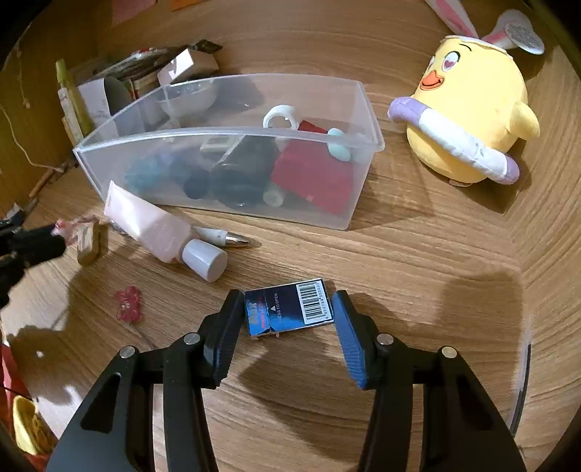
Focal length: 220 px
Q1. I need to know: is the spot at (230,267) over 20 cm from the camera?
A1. no

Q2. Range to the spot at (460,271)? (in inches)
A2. I'd estimate 5.3 in.

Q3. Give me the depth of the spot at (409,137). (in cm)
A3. 19.8 cm or so.

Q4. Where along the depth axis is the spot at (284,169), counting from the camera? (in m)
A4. Approximately 0.124 m.

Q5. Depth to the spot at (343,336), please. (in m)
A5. Roughly 0.092 m from the viewpoint.

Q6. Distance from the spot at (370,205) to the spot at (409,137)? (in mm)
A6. approx 106 mm

